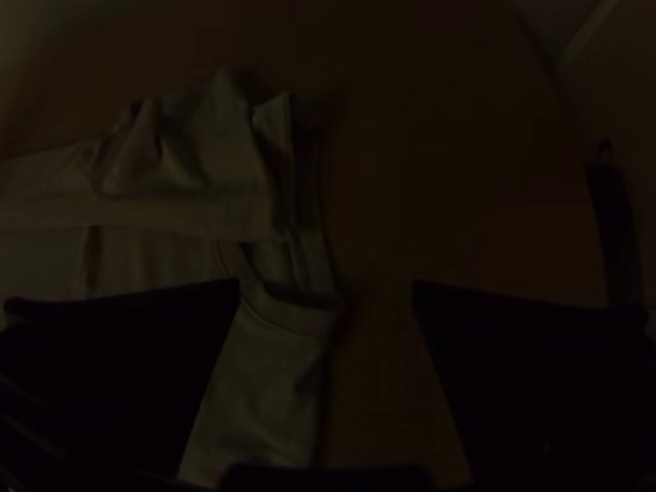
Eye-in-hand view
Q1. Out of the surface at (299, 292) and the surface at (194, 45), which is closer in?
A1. The surface at (299, 292).

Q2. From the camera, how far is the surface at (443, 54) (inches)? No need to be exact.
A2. 11 inches.

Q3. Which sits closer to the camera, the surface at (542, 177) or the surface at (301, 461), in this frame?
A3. The surface at (301, 461).

